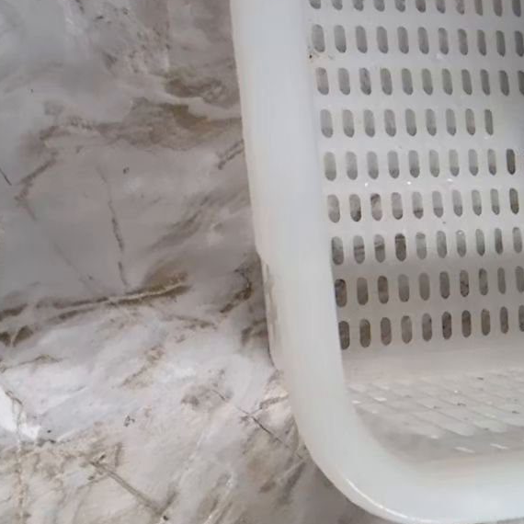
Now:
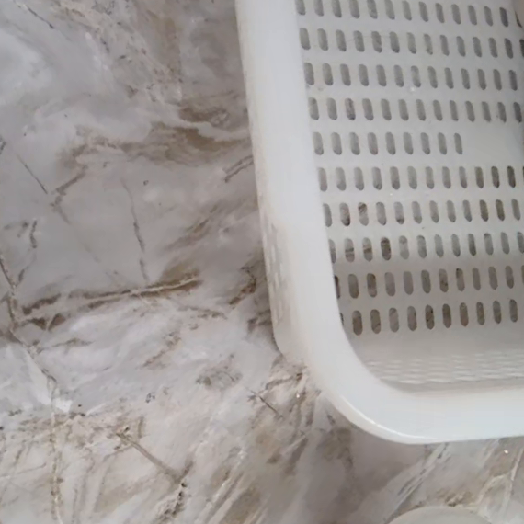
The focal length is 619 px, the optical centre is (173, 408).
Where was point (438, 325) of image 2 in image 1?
[456, 335]
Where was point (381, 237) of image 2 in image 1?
[395, 234]
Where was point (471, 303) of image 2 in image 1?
[494, 309]
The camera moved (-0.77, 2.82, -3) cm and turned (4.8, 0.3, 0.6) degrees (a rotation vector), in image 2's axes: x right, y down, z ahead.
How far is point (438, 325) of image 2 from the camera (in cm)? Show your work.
Match in image 1: (456, 335)
Lens distortion: small, but non-square pixels can throw off triangulation
Estimated depth ≈ 29.0 cm
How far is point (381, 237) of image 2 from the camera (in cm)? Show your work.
Match in image 1: (395, 234)
Lens distortion: small, but non-square pixels can throw off triangulation
Estimated depth ≈ 28.8 cm
